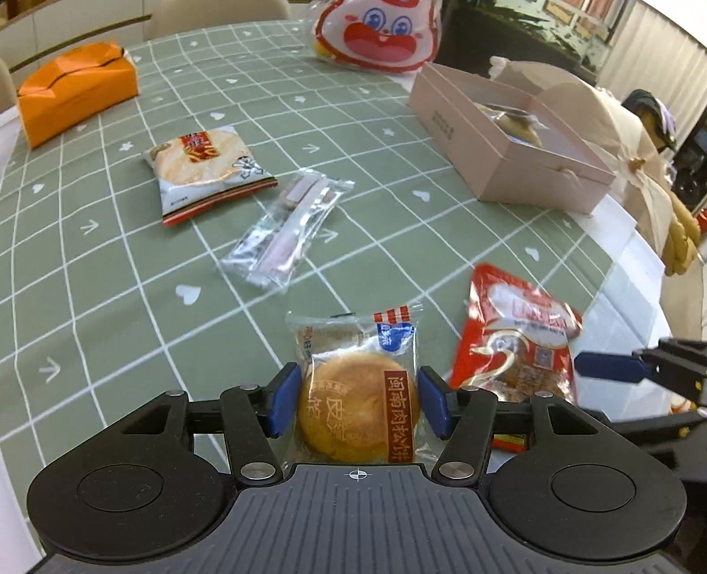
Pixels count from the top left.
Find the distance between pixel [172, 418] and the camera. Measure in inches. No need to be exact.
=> 3in.
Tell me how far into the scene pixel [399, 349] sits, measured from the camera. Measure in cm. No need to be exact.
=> 15cm.
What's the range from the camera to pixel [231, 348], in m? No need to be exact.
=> 0.17m.
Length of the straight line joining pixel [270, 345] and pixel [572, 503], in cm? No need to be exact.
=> 15cm.
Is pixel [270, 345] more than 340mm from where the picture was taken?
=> No.
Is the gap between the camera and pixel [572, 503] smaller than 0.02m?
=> No.
